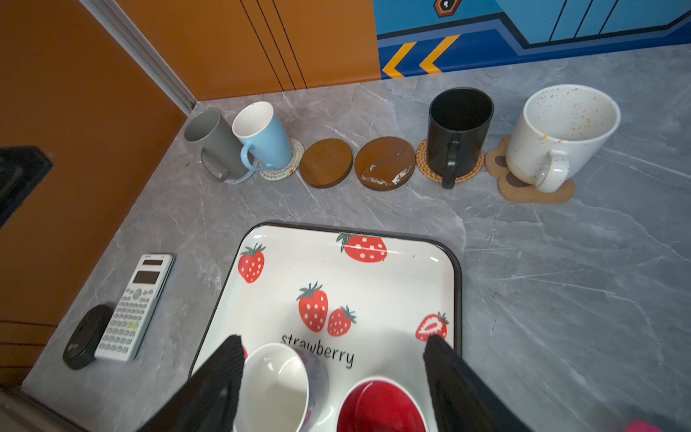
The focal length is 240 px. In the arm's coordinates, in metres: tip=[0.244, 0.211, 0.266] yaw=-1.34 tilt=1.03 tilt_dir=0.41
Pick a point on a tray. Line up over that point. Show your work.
Tray: pixel (396, 288)
Where the gripper would land: (393, 358)
Offset right in the picture ≈ 0.013 m
Offset up in the picture ≈ 0.079 m
Picture right, in the arm's axes = (cos(yaw), sin(yaw)) = (cos(-1.34), sin(-1.34)) = (0.229, -0.973)
Picture up, in the arm's axes = (-sin(yaw), cos(yaw)) = (0.973, 0.229)
Move = offset right * picture right + offset up * picture up = 0.013 * (0.229, -0.973) + 0.079 * (0.973, 0.229) = (0.080, 0.005) m
Goal = tip + move = (0.244, 0.211) + (0.080, 0.005) = (0.324, 0.216) m
Distance to move = sqrt(0.080^2 + 0.005^2) = 0.080 m
Lined up to begin with (within 0.02 m)? 0.080 >= 0.02, so no
